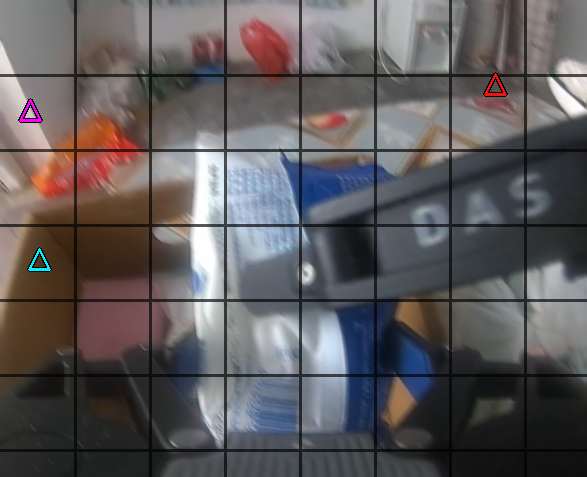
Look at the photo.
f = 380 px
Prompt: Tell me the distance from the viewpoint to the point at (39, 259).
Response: Around 1.0 ft

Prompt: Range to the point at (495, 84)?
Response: Around 4.9 ft

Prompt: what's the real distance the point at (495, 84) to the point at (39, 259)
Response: Around 6.0 ft

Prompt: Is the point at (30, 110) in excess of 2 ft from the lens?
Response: Yes

